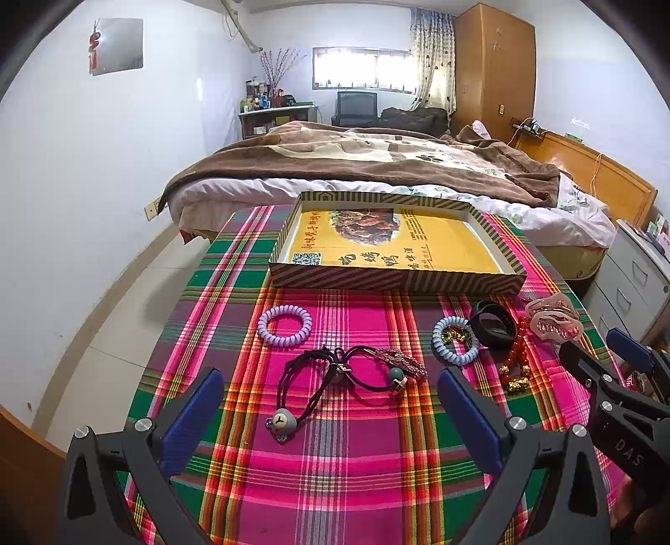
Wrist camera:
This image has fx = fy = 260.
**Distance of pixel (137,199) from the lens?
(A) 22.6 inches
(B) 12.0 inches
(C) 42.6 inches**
C

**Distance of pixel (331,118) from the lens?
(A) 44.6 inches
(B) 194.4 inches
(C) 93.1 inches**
C

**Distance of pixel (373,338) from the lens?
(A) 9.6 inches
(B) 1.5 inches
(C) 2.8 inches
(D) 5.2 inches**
A

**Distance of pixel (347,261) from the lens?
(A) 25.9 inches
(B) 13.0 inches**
B

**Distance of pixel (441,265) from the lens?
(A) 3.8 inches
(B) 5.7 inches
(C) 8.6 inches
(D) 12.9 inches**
D

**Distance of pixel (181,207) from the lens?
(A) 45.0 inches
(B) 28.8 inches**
B

